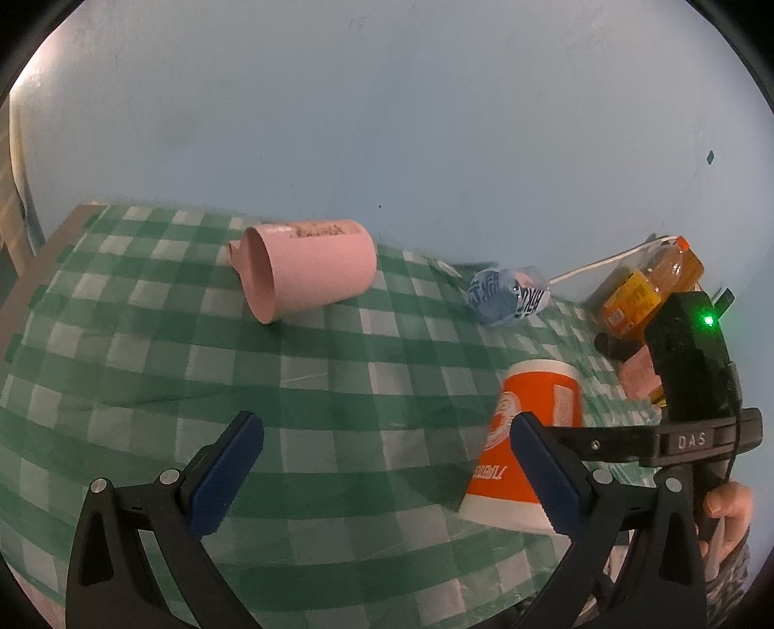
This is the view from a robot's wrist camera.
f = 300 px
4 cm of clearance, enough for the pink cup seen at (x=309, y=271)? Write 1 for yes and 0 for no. 0
